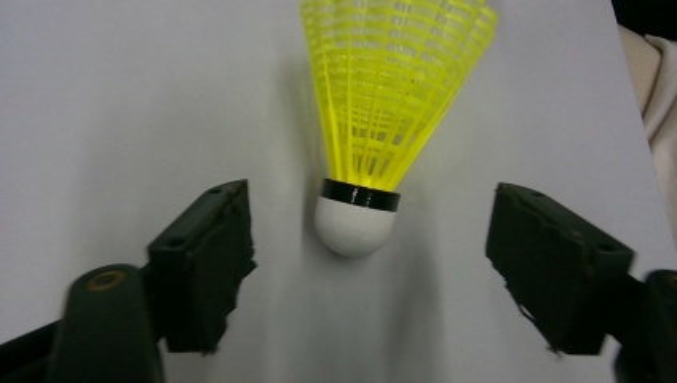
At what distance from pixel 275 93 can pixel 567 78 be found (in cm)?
13.3

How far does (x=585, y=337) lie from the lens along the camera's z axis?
69 mm

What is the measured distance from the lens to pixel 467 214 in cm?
13.9

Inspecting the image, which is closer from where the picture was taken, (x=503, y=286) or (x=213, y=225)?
(x=213, y=225)

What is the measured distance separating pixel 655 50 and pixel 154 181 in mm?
309

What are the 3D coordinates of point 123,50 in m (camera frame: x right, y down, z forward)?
(-0.090, -0.059, 0.144)

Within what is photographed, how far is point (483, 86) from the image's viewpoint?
154 mm

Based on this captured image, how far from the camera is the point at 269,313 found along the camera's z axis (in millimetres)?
123

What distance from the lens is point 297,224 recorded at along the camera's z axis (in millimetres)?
132

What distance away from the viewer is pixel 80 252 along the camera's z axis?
123 mm

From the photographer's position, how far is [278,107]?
14.4 centimetres

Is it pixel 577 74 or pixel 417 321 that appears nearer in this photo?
pixel 417 321

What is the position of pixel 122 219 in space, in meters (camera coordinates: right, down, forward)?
(-0.080, 0.010, 0.127)

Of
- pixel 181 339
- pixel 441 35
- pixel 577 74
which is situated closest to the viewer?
pixel 181 339

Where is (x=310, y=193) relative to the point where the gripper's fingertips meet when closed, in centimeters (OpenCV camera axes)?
(-2.1, -0.7, 2.2)

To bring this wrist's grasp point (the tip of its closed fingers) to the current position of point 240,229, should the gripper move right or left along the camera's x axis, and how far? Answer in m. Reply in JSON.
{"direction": "left", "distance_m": 0.035}

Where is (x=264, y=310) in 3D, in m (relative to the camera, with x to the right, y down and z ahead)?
(-0.027, 0.042, 0.123)

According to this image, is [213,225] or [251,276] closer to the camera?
[213,225]

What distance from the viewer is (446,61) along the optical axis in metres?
0.101

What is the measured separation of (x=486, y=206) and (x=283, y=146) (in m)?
0.086

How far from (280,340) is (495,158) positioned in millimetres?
112

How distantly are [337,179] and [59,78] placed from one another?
123 mm

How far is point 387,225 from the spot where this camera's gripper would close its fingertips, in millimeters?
7

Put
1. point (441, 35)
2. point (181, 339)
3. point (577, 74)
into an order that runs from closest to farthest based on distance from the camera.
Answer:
point (181, 339), point (441, 35), point (577, 74)

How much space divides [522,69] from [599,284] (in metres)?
0.124

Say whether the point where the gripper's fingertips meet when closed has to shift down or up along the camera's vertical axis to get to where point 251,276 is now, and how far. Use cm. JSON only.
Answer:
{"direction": "down", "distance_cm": 2.3}

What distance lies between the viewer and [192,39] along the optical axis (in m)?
0.148
